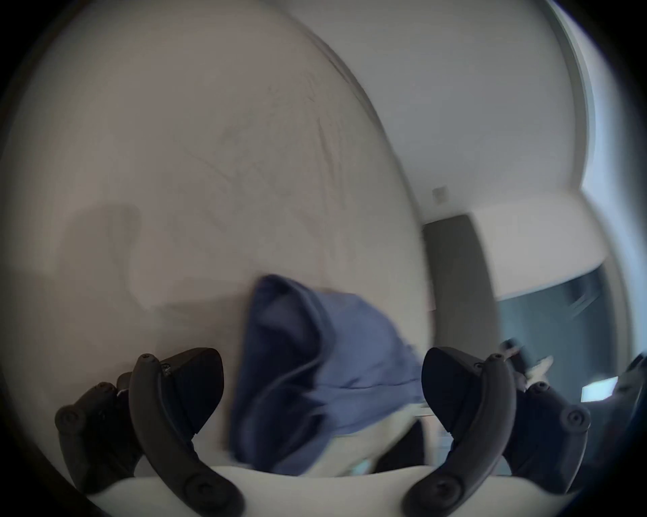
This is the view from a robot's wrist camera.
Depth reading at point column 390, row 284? 0.399m
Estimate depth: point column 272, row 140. 0.161m
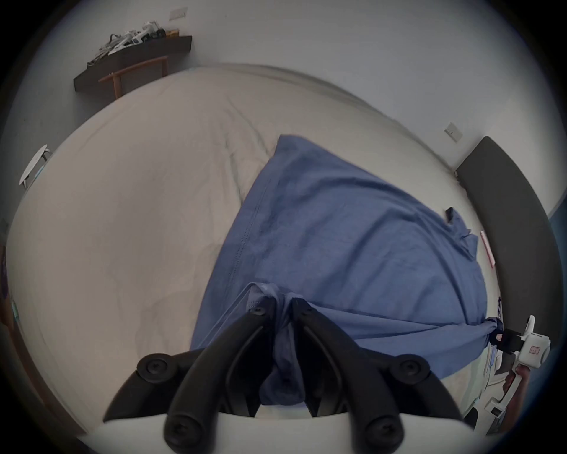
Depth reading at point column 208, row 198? 0.179m
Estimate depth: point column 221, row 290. 0.134m
